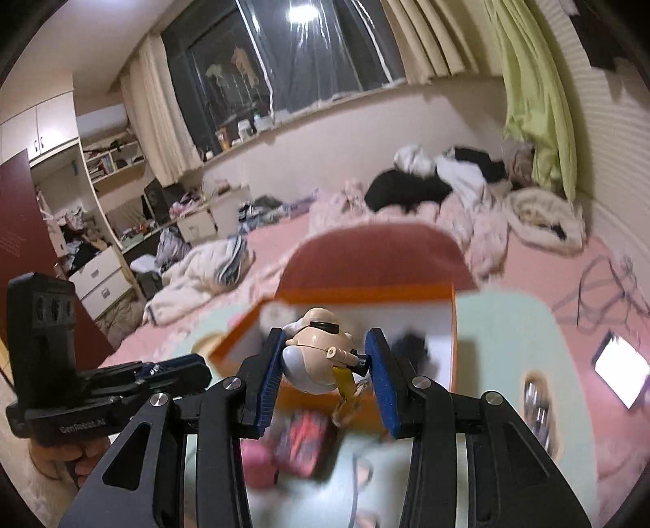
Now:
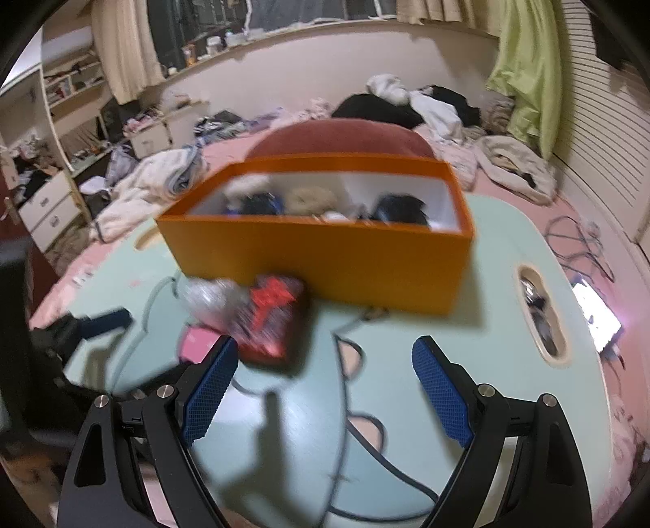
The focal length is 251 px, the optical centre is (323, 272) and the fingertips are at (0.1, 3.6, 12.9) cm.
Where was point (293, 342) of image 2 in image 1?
[321, 460]
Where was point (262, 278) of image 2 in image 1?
[298, 414]
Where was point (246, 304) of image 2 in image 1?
[285, 436]
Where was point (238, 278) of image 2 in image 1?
[280, 407]
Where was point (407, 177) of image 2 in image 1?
[421, 306]
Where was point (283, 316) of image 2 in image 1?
[313, 444]
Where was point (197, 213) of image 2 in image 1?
[237, 355]
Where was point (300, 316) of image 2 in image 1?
[327, 443]
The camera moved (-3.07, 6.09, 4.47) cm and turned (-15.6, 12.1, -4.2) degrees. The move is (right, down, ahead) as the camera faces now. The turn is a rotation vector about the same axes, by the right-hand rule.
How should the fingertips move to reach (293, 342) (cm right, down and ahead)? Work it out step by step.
Match in image 1: (321, 460)
Lens distortion: large, but it mostly cancels out here
Corrected for the turn = (321, 460) rotated by (15.6, -12.1, 4.2) degrees = (261, 371)
Parallax in x = 261 − 293 = -32 px
Pixels from centre = 261 − 323 = -62 px
Depth = (focal length × move right − pixels from centre × move ahead) / parallax = (251 × (-3.07) − (-62) × 4.47) / (-32) = (-770.57 − (-277.14)) / (-32) = -493.43 / (-32) = 15.4 cm
Right of the camera = (x − centre x) × depth / focal length = (293 − 323) × 15.4 / 251 = -1.8 cm
Down from the camera = (y − centre y) × depth / focal length = (342 − 272) × 15.4 / 251 = 4.3 cm
From the fingertips = (right, down, depth) − fingertips = (-1.8, 4.3, 15.4) − (0.1, 3.6, 12.9) = (-1.9, 0.7, 2.5) cm
Between the fingers? no
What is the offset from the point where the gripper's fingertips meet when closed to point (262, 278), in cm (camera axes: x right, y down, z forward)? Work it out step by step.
Match in image 1: (298, 414)
Lens distortion: too large to triangulate
Estimated depth ≈ 16.5 cm
Right of the camera = (x − centre x) × depth / focal length = (262 − 323) × 16.5 / 251 = -4.0 cm
Down from the camera = (y − centre y) × depth / focal length = (278 − 272) × 16.5 / 251 = 0.4 cm
From the fingertips = (right, down, depth) − fingertips = (-4.0, 0.4, 16.5) − (0.1, 3.6, 12.9) = (-4.1, -3.2, 3.6) cm
Between the fingers? no
